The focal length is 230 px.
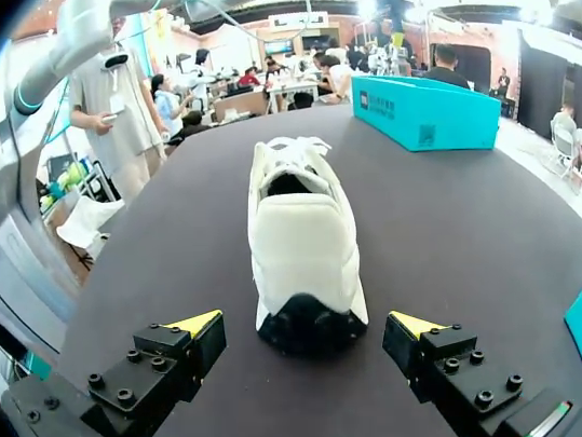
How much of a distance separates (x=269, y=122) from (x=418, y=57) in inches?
209.56

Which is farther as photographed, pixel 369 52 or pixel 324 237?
pixel 369 52

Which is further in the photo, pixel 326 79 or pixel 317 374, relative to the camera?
pixel 326 79

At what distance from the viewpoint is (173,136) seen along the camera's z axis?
214.6cm

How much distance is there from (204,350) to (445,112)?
1.736 feet

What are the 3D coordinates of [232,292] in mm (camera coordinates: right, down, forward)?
(-59, 74, 215)

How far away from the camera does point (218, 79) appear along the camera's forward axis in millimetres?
2410

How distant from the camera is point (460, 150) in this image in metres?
0.404

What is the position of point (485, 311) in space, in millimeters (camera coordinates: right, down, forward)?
(178, 83, 139)

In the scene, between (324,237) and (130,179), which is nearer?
(324,237)

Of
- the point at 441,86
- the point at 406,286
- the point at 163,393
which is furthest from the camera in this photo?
the point at 441,86

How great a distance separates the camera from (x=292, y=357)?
15.4 centimetres

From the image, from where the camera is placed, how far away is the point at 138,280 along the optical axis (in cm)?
24.8

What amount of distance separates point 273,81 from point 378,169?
2.635m

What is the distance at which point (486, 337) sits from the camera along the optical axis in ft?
0.393

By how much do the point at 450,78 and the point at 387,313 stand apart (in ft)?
6.098

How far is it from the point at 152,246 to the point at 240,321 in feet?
0.678

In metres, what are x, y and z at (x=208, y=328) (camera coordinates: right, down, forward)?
(-0.038, 0.049, 0.090)

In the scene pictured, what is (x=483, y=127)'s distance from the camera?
371 millimetres

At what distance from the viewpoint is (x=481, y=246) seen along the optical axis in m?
0.197

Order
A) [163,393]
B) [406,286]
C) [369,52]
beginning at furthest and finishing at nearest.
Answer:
[369,52] → [406,286] → [163,393]

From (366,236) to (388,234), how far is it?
0.026 meters

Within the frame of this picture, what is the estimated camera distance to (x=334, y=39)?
13.570 feet
